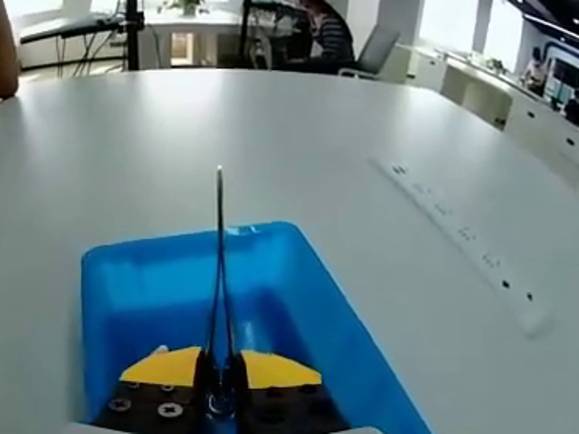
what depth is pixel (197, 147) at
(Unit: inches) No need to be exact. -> 14 inches
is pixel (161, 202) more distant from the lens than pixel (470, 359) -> Yes
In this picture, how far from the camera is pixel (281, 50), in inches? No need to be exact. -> 87 inches
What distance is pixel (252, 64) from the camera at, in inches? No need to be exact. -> 85 inches
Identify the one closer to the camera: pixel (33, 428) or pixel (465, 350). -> Pixel (33, 428)
